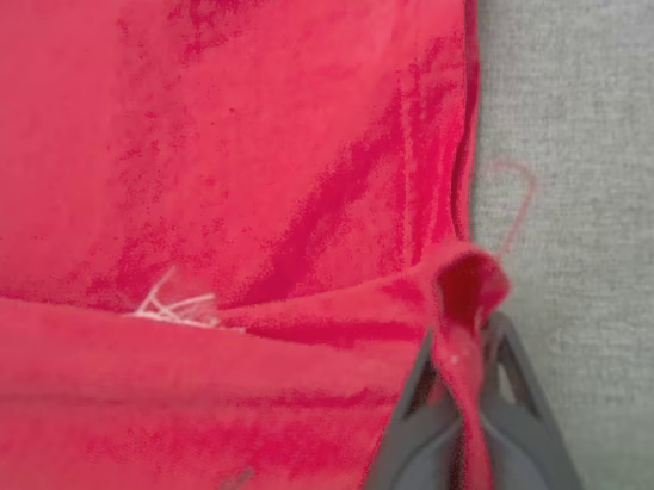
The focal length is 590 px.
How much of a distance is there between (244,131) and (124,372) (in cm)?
7.5

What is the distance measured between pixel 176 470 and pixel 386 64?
0.397 feet

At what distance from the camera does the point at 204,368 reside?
14.6 centimetres

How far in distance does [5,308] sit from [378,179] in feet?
0.349

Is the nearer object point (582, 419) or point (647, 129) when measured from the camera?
point (582, 419)

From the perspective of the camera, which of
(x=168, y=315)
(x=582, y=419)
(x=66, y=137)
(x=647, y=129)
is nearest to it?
(x=582, y=419)

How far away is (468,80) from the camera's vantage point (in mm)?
161

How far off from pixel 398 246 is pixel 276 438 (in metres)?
0.055

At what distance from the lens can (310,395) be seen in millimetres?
136

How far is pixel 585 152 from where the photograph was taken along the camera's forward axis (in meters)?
0.145

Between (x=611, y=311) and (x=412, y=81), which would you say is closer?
(x=611, y=311)

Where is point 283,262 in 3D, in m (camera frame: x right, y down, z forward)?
(-0.011, 0.005, 0.159)

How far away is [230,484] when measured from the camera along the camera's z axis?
0.141 meters

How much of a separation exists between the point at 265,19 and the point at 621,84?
0.368 ft

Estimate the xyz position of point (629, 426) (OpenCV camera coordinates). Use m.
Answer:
(0.066, 0.040, 0.116)

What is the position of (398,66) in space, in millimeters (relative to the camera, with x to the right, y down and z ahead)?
(20, -50, 168)

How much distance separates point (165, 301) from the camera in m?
0.168

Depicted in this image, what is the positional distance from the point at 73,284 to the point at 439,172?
0.107 m

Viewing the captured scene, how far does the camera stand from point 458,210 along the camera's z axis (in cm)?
14.7

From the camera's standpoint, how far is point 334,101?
175 mm

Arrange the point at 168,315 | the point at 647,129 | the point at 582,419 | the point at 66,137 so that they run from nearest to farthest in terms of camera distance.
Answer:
the point at 582,419, the point at 647,129, the point at 168,315, the point at 66,137

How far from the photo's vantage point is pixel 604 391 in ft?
0.394

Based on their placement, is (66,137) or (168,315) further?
(66,137)
